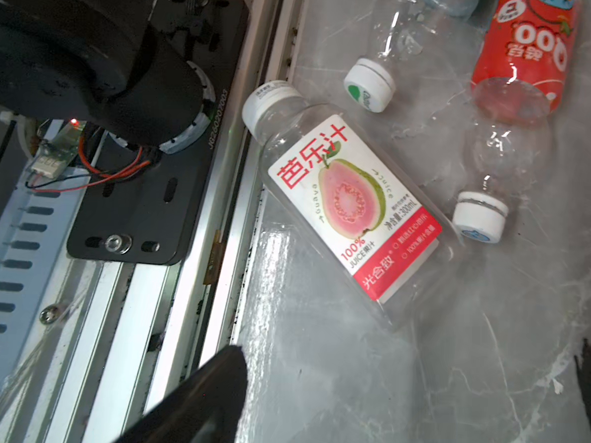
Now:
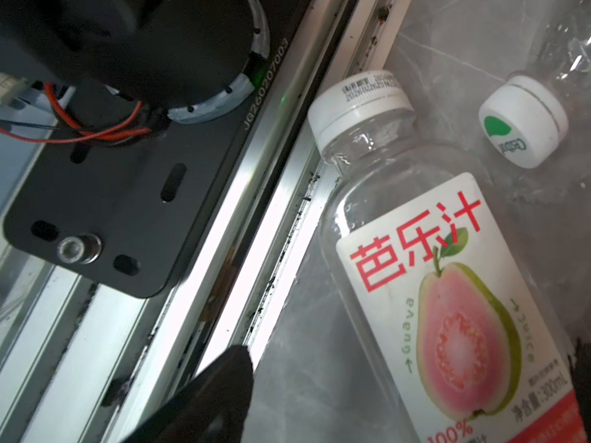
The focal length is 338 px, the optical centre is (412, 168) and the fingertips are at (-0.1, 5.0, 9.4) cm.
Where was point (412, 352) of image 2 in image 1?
[321, 212]
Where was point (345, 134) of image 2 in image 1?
[263, 117]
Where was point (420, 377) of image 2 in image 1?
[329, 223]
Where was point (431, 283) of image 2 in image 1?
[324, 172]
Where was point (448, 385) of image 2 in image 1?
[345, 222]
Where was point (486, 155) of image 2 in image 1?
[360, 113]
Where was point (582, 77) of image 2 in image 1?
[395, 49]
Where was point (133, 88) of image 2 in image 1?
[139, 131]
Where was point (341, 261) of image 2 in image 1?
[272, 178]
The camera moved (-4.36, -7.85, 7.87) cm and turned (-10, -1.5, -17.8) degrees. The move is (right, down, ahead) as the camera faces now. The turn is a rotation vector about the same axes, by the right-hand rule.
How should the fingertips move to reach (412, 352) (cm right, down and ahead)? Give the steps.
Match in image 1: (321, 212)
Lens distortion: small
Corrected for the turn = (321, 212) rotated by (10, 1.5, 17.8) degrees = (330, 125)
Disparity in y = 125 − 352 = -227 px
Pixels from centre = 125 − 168 = -43 px
Depth = (focal length × move down − pixels from centre × move ahead) / disparity = (338 × (-7.85) − (-43) × 7.87) / (-227) = (-2653.3 − (-338.41)) / (-227) = -2314.89 / (-227) = 10.2 cm
Right of the camera ≈ 0.0 cm
Down from the camera ≈ 5.2 cm
From the fingertips = (right, down, depth) − fingertips = (0.0, 5.2, 10.2) − (-0.1, 5.0, 9.4) = (0.1, 0.2, 0.8) cm
Between the fingers? maybe
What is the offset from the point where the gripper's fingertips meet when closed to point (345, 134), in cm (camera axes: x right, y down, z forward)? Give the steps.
Match in image 1: (263, 117)
Lens distortion: small
Corrected for the turn = (263, 117) rotated by (10, 1.5, 17.8) degrees = (298, 12)
Disparity in y = 12 − 134 = -122 px
Pixels from centre = 12 − 168 = -156 px
Depth = (focal length × move down − pixels from centre × move ahead) / disparity = (338 × (-7.85) − (-156) × 7.87) / (-122) = (-2653.3 − (-1227.72)) / (-122) = -1425.58 / (-122) = 11.7 cm
Right of the camera = (x − centre x) × depth / focal length = (345 − 412) × 11.7 / 338 = -2.3 cm
Down from the camera = (y − centre y) × depth / focal length = (134 − 168) × 11.7 / 338 = -1.2 cm
From the fingertips = (right, down, depth) − fingertips = (-2.3, -1.2, 11.7) − (-0.1, 5.0, 9.4) = (-2.2, -6.2, 2.3) cm
Between the fingers? no
